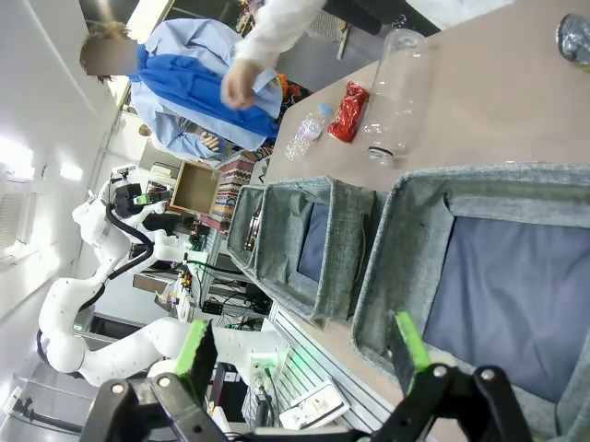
Range to the point at <194, 382>? No need to be exact.
Answer: 10 cm.
what depth is the red can at <348, 110> at
No need to be exact.
Answer: The red can at <348, 110> sits about 64 cm away.
What's the distance to the point at <90, 335> from the camera position? No need to be exact.
Answer: It's 454 cm away.
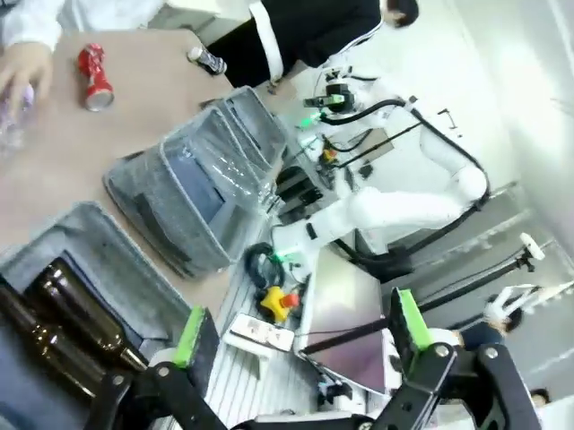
Range to the red can at <92, 75>? No need to be exact.
Answer: 44 cm.
what depth is the point at <414, 113> at
No need to be exact.
Answer: The point at <414, 113> sits about 94 cm away.
What's the distance to the point at <240, 302> from the camera position? No need to be exact.
Answer: It's 84 cm away.
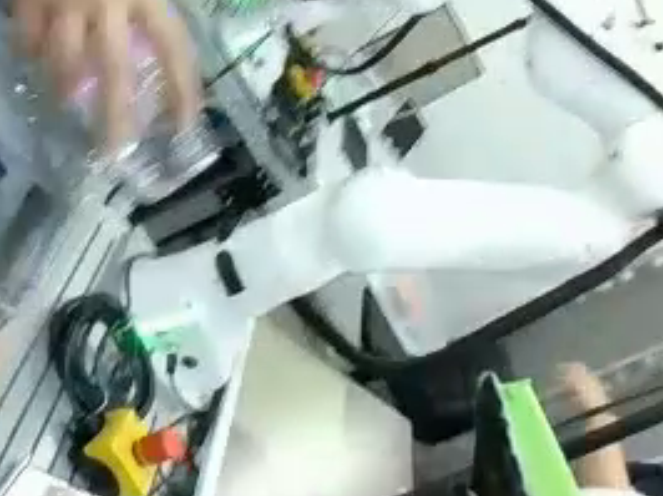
Range to the point at <275, 118>? No need to be exact.
Answer: 227 cm.
what depth is the point at <417, 317> at
No need to be exact.
Answer: The point at <417, 317> sits about 260 cm away.
What's the distance to the point at <272, 302> from the camera position? No need to be exact.
Answer: It's 114 cm away.
